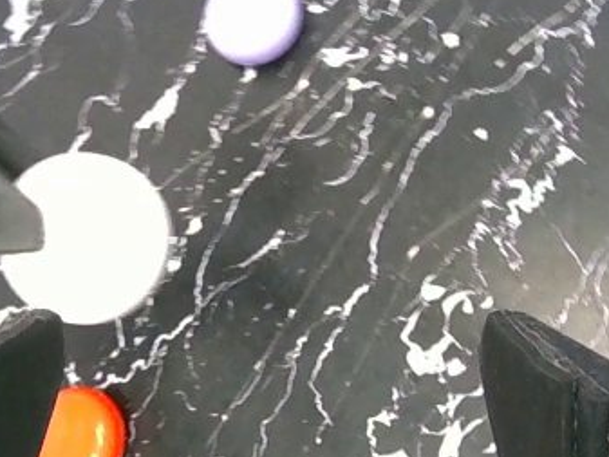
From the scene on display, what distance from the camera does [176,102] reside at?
0.379 metres

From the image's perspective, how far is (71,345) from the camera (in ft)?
1.223

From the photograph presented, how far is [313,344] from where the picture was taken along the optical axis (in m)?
0.327

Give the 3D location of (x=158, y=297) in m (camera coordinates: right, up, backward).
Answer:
(-0.074, -0.035, -0.360)

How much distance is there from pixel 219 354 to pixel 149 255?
0.149 m

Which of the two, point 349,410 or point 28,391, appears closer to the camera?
point 28,391

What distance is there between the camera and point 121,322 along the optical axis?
365 mm

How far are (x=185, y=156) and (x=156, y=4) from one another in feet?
0.304

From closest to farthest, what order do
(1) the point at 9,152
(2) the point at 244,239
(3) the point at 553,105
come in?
1. (1) the point at 9,152
2. (3) the point at 553,105
3. (2) the point at 244,239

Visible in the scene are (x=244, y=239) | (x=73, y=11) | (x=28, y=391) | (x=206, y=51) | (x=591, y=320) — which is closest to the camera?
(x=28, y=391)

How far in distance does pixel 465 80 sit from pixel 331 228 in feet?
0.300

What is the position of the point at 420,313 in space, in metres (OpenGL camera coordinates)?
(0.051, -0.037, -0.312)

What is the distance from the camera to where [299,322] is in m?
0.331

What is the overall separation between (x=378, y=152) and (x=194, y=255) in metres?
0.105

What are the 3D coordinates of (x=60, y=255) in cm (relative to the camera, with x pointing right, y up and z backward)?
(-6.8, -0.8, -19.7)

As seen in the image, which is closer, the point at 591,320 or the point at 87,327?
the point at 591,320

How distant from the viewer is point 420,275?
315 mm

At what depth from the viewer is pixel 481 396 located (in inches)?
11.68

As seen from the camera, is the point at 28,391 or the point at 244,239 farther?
the point at 244,239

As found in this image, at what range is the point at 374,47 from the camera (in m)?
0.345

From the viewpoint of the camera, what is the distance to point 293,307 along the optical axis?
33.3 cm

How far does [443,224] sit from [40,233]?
0.596 ft
